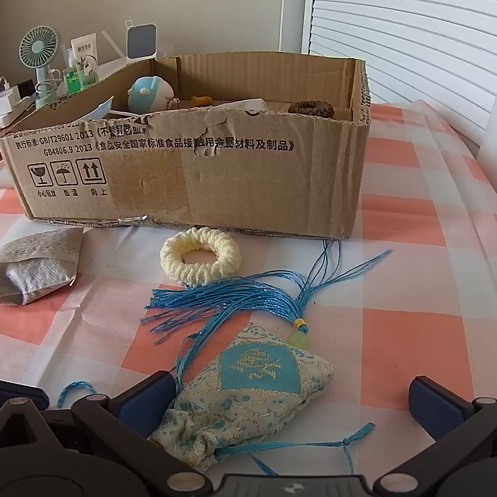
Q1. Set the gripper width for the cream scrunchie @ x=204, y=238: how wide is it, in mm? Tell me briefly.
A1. In reality, the cream scrunchie @ x=204, y=238 is 43 millimetres wide.

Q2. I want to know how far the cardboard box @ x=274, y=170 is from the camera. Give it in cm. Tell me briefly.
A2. The distance from the camera to the cardboard box @ x=274, y=170 is 18.4 centimetres.

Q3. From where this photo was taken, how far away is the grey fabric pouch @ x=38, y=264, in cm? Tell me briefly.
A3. In camera coordinates, the grey fabric pouch @ x=38, y=264 has a depth of 17.4 centimetres.

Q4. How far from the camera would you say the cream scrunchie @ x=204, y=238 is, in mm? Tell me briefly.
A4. The camera is separated from the cream scrunchie @ x=204, y=238 by 205 millimetres.

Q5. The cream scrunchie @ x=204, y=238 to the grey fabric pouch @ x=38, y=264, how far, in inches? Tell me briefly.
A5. The cream scrunchie @ x=204, y=238 and the grey fabric pouch @ x=38, y=264 sit about 4.1 inches from each other.

